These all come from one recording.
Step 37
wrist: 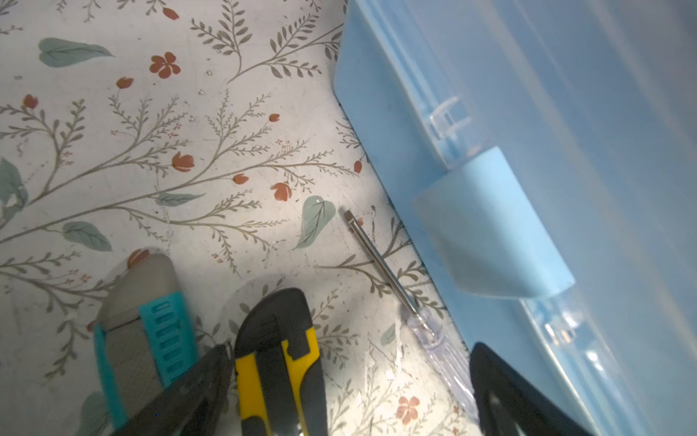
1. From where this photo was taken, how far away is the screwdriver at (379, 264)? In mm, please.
151 mm.
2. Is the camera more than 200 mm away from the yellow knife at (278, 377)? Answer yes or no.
No.
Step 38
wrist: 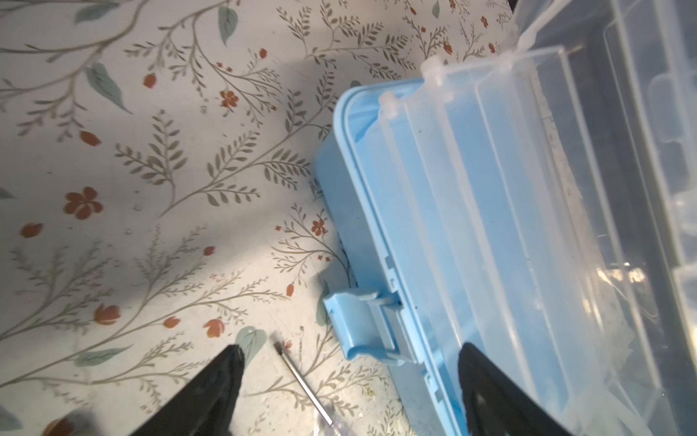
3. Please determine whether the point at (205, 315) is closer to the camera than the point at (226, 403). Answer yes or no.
No.
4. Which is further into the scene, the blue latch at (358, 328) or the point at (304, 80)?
The point at (304, 80).
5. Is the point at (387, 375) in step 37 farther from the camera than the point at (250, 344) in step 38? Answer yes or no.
No.
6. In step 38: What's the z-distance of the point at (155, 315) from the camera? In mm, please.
148 mm.
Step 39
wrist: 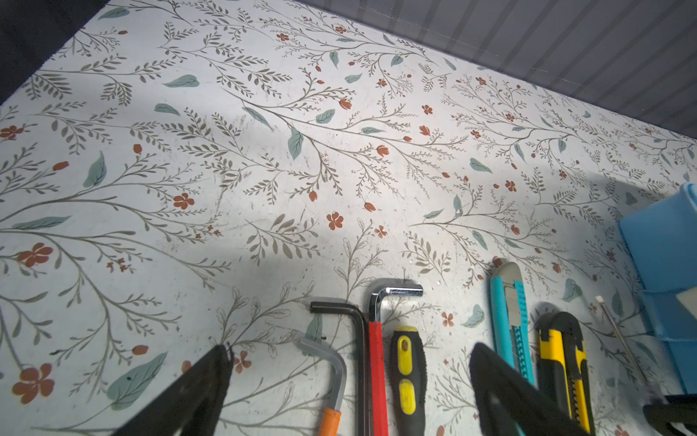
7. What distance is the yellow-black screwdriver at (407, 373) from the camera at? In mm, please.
170 mm.
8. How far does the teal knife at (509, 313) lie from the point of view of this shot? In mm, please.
219 mm.
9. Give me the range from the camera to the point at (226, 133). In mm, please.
242 mm.
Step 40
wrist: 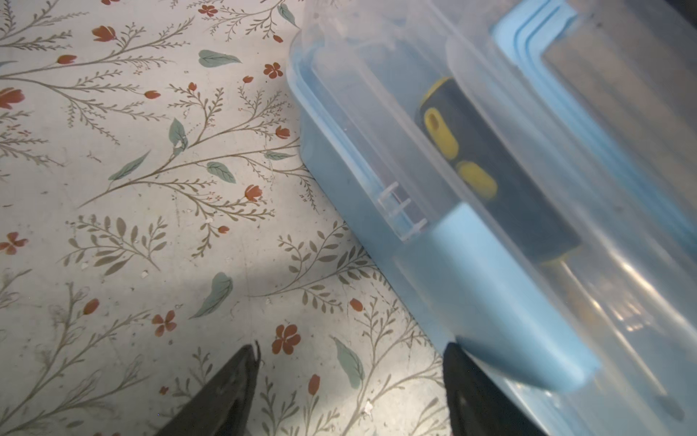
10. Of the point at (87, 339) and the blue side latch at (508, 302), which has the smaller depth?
The blue side latch at (508, 302).
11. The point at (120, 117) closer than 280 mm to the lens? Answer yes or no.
Yes.
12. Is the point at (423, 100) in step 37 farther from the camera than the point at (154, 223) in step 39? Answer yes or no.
No.
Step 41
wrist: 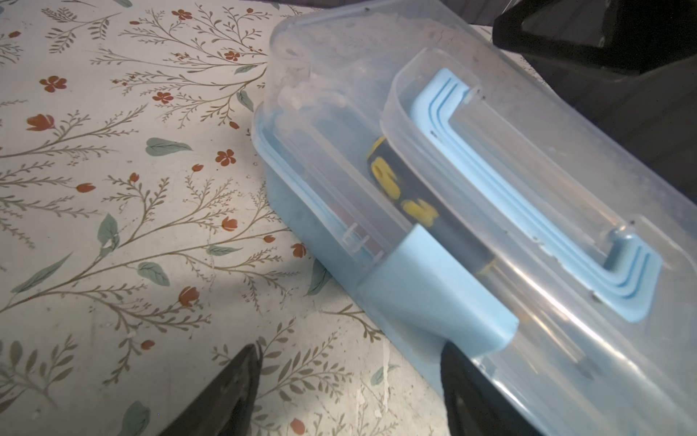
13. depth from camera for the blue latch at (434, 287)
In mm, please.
87 mm.
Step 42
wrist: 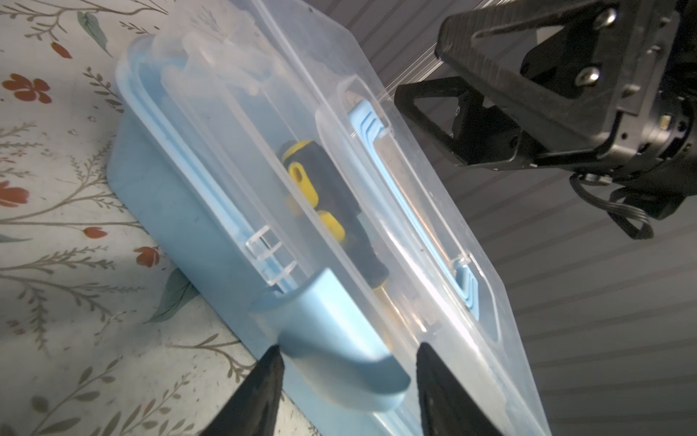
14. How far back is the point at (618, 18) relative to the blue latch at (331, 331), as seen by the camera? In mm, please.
24 mm.
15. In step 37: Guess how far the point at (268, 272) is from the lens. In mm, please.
137 mm.
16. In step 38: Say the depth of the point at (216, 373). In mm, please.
78 mm.
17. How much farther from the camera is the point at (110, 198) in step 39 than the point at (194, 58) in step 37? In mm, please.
37 mm.
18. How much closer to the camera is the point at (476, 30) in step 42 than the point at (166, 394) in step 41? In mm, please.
28 mm.
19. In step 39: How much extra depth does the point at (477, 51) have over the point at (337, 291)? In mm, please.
245 mm.
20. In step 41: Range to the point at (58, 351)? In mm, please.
133 mm.
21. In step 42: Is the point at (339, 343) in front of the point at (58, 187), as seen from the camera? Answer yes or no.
Yes.
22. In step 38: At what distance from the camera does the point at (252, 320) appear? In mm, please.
171 mm.
